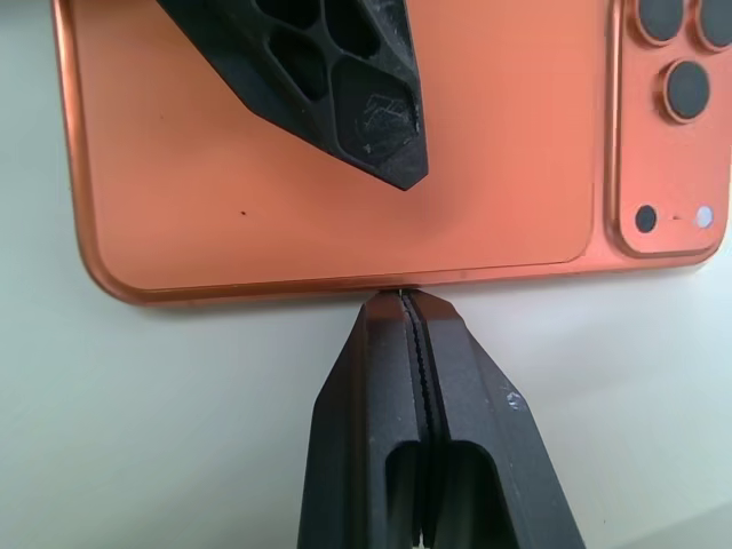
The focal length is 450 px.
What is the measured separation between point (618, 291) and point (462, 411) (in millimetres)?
83

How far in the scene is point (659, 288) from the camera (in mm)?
124

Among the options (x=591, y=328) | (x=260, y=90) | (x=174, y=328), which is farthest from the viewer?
(x=591, y=328)

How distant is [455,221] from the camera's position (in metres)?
0.099

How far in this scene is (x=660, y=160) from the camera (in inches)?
4.45

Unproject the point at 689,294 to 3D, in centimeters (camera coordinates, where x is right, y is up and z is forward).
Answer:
(9.4, -0.6, 12.7)

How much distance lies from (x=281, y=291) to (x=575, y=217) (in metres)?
0.072

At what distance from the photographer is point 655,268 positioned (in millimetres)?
118

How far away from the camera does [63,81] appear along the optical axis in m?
0.074

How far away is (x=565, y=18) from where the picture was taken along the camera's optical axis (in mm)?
105

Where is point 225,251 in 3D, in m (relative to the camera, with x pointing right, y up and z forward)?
(-0.026, 0.004, 0.086)

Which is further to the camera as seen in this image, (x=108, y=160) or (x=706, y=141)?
(x=706, y=141)

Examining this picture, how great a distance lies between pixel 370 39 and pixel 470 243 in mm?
48

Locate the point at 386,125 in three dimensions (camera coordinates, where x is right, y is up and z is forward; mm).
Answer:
(4, 25, 75)

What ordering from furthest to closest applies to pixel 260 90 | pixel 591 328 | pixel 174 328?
1. pixel 591 328
2. pixel 174 328
3. pixel 260 90

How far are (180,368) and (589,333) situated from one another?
100 mm

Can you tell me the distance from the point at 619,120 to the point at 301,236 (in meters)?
0.082

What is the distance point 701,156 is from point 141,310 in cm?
13.9

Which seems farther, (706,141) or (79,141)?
(706,141)

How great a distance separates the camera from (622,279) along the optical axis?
12.1cm

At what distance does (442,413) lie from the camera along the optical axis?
60mm

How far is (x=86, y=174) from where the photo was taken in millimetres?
77

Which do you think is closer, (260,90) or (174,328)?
(260,90)
